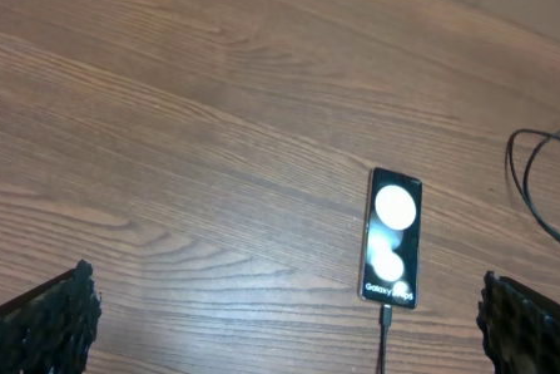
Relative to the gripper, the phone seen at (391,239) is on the right.
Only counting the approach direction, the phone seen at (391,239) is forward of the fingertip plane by 32.3 centimeters.
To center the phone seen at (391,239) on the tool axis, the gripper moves 11.8 centimeters right and 24.1 centimeters down.
